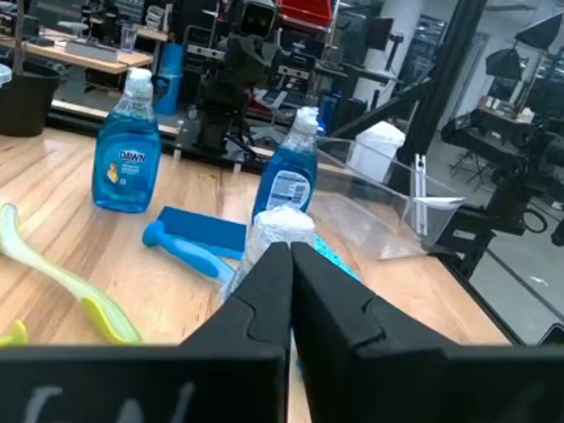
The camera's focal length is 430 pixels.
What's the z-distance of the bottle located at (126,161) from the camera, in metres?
0.486
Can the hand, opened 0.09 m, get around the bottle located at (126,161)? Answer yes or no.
Yes
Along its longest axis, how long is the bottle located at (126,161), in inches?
6.5
